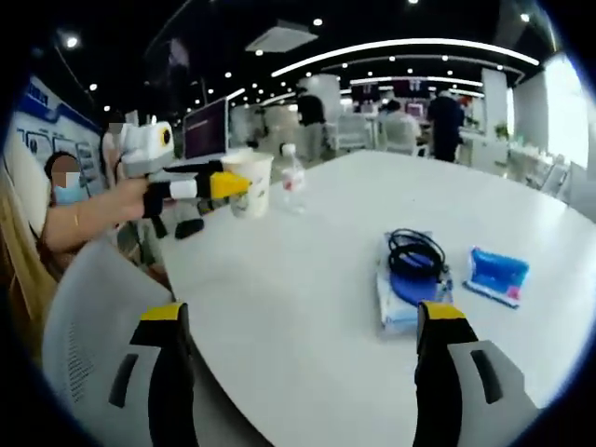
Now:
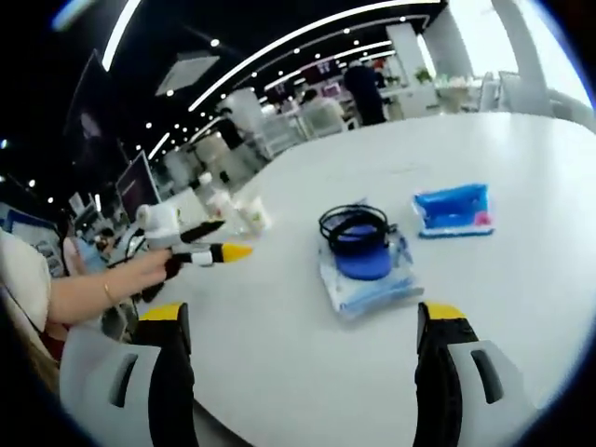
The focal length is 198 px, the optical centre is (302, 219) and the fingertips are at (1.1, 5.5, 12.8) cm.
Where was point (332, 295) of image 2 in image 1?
[382, 307]
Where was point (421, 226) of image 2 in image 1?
[468, 277]
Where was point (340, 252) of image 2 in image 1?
[395, 271]
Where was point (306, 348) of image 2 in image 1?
[341, 348]
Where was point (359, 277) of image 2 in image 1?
[407, 299]
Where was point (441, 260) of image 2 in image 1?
[473, 312]
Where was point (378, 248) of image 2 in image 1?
[430, 280]
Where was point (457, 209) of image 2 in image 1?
[497, 275]
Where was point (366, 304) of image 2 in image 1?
[407, 325]
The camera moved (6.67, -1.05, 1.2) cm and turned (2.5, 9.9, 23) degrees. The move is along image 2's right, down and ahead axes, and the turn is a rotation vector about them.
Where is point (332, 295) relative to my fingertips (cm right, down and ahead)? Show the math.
Same point in image 1: (382, 307)
Lens distortion: too large to triangulate
Estimated depth ~ 22.5 cm
Right of the camera ~ 3.7 cm
Down from the camera ~ 9.2 cm
Offset = (right, down, depth) - fingertips = (3.7, 9.2, 22.5) - (1.1, 5.5, 12.8) = (2.6, 3.7, 9.7) cm
Between the fingers? no
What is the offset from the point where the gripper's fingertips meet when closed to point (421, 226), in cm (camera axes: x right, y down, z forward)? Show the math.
Same point in image 1: (468, 277)
Lens distortion: too large to triangulate
Estimated depth ~ 25.6 cm
Right of the camera ~ 17.7 cm
Down from the camera ~ 1.1 cm
Offset = (right, down, depth) - fingertips = (17.7, 1.1, 25.6) - (1.1, 5.5, 12.8) = (16.6, -4.4, 12.8) cm
Between the fingers? no
